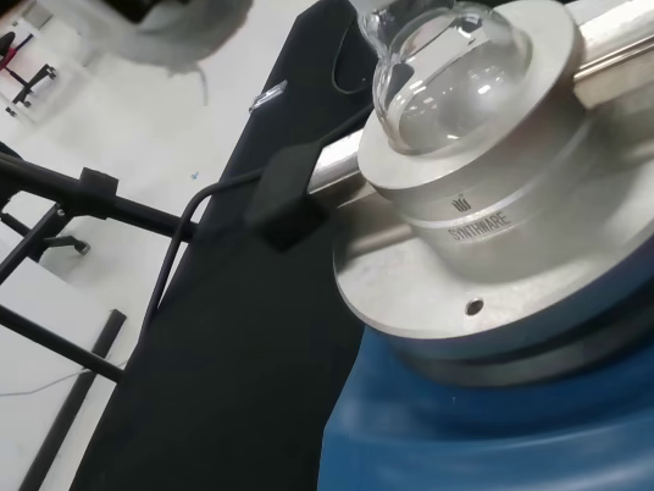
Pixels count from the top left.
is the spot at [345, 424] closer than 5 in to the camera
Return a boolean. False
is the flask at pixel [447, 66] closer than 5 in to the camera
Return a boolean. False
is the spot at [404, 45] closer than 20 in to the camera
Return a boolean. True
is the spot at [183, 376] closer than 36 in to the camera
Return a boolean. True
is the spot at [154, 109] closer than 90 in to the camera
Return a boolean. False
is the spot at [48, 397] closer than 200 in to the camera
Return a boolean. True
